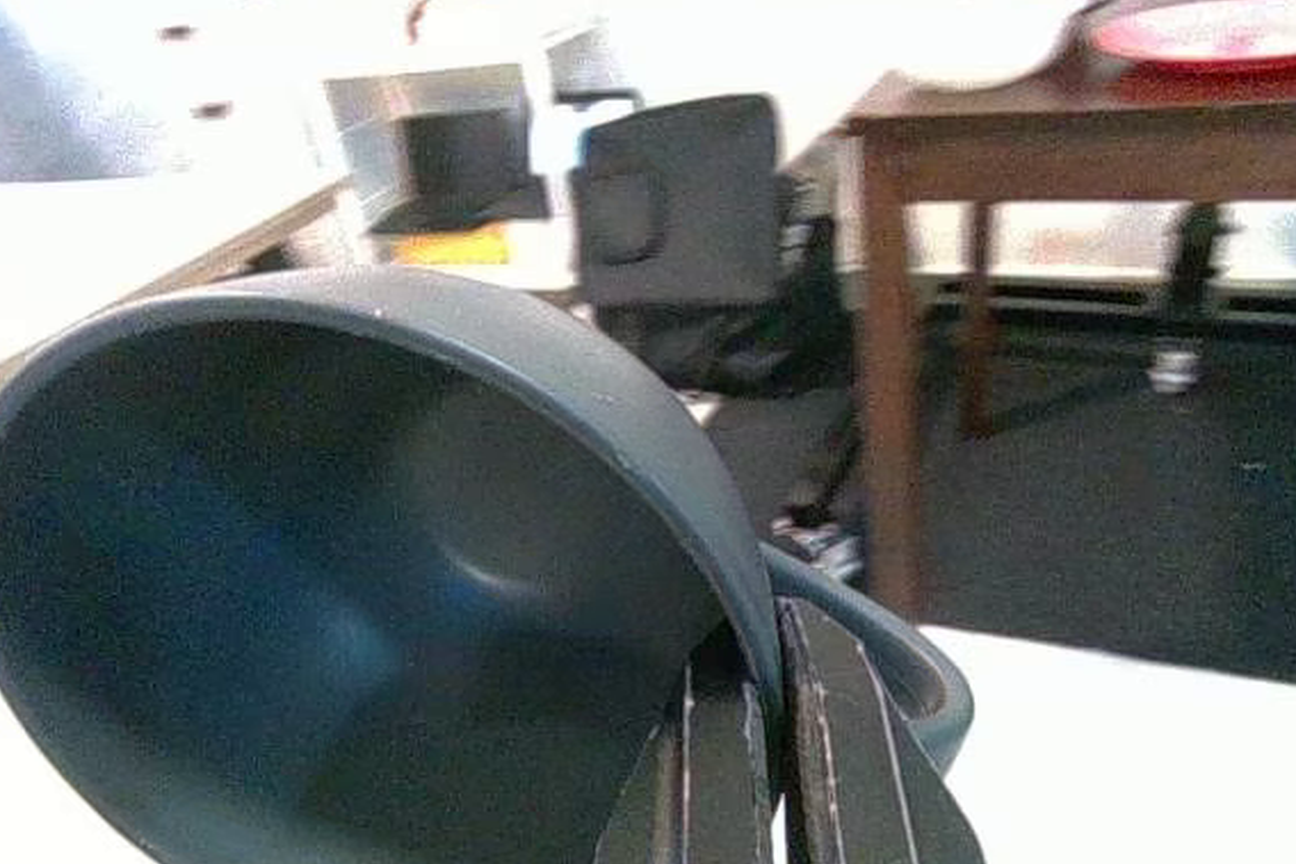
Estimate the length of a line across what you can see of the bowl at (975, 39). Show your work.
True size ≈ 13.3 cm
Edges: (909, 39), (1068, 39)
Size in pixels = 1068 - 909 = 159 px
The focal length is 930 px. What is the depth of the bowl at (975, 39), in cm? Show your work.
Distance from the camera = focal length · true size / size in pixels = 930 · 13.3 / 159 = 77.8 cm
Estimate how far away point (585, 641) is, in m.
0.141
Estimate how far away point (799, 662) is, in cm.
8.4
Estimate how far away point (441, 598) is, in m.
0.145
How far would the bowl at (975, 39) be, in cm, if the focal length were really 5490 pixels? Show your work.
Distance from the camera = focal length · true size / size in pixels = 5490 · 13.3 / 159 = 459.2 cm
